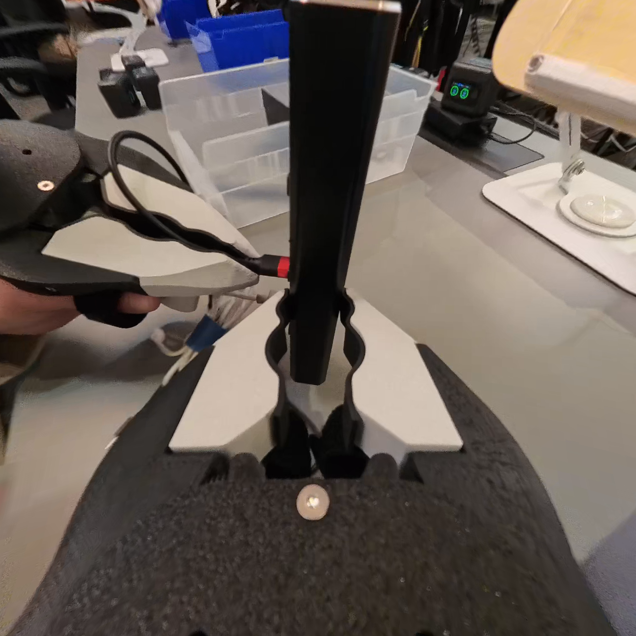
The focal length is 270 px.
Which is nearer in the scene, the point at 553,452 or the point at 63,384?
the point at 553,452

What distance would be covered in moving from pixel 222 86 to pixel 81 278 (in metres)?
0.403

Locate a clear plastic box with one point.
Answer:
(234,137)

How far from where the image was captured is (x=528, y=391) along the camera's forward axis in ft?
0.668

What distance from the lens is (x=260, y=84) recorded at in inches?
15.56

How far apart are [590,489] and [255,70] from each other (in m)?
0.570

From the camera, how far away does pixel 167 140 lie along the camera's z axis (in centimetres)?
49.6

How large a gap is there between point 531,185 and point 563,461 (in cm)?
35.1

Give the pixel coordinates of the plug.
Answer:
(280, 266)

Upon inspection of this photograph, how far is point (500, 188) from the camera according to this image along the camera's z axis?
35.8 cm

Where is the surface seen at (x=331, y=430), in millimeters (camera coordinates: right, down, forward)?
(10, 81, 192)

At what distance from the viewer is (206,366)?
0.085 m

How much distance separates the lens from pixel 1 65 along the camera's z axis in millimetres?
648

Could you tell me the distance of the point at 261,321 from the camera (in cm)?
10.5

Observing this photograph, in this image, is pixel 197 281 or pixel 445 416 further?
pixel 197 281

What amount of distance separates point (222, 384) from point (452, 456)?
0.206 ft

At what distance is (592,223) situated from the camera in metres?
0.303

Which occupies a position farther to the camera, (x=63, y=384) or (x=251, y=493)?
(x=63, y=384)

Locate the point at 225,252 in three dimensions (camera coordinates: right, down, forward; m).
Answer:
(-0.049, -0.035, 0.141)
